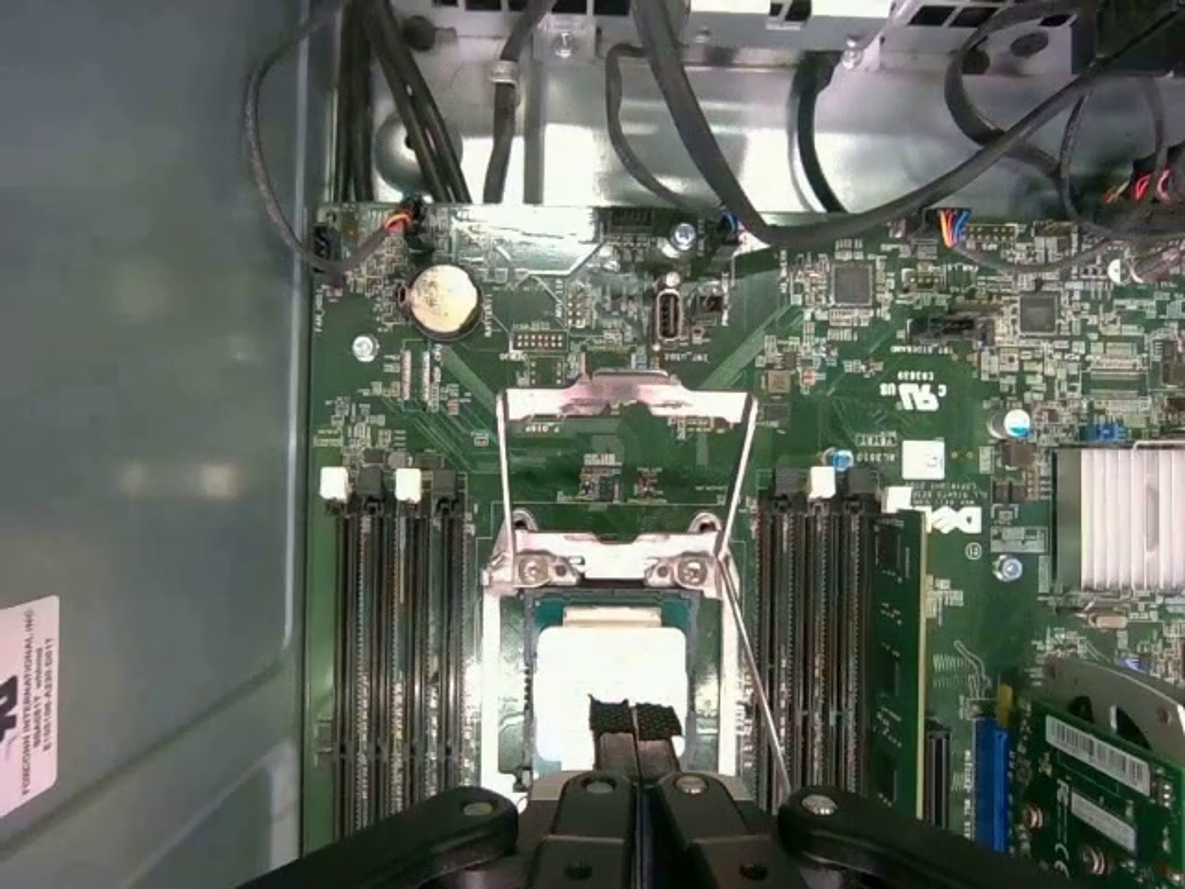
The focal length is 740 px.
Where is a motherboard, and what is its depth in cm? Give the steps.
Location: (595, 425)
Endpoints: (308, 524), (1145, 545)
Apparent span = sqrt((1145 - 308)^2 + (545 - 524)^2) = 837 px
Real span ≈ 24.8 cm
Depth = focal length * real span / apparent span = 740 * 24.8 / 837 = 21.9 cm
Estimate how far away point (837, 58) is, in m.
0.233
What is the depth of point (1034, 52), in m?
0.241
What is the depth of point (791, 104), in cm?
23.7
